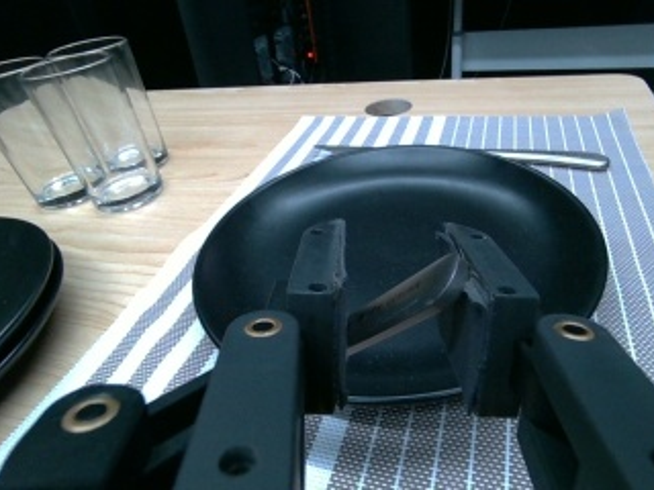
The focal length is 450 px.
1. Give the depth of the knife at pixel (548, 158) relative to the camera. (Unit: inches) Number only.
12.5
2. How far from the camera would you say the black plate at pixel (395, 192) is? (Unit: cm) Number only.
30.3
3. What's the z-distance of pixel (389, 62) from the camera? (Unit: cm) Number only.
169.9
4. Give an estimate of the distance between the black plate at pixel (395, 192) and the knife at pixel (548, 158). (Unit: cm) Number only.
12.2
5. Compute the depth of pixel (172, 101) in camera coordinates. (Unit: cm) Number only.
60.2
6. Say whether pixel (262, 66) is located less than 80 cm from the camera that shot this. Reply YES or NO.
NO
